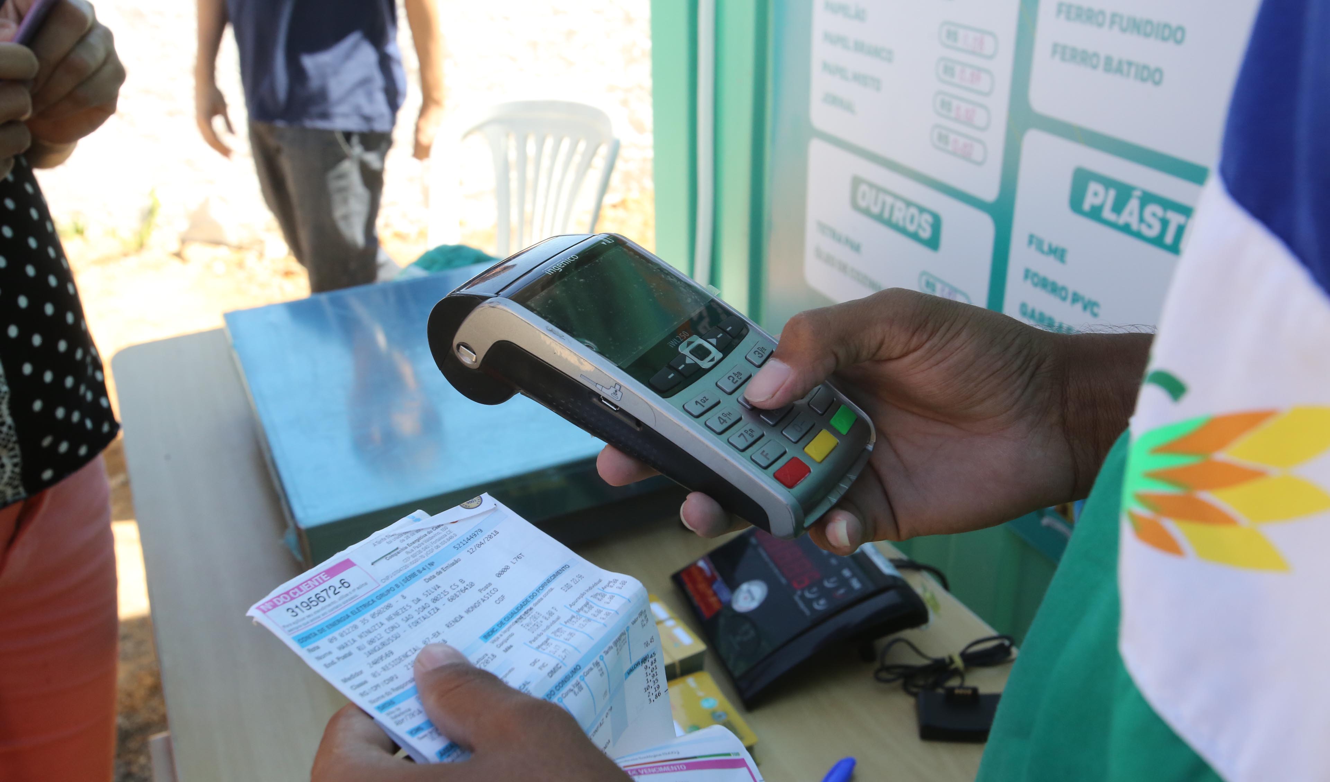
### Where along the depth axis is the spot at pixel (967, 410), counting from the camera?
553 millimeters

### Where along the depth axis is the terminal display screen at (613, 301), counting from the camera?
524 millimeters

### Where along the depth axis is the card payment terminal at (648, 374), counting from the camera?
503 millimeters

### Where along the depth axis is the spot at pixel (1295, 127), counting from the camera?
292 millimeters

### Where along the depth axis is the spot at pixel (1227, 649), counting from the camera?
301 millimeters

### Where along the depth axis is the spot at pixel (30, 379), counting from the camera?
592 millimeters

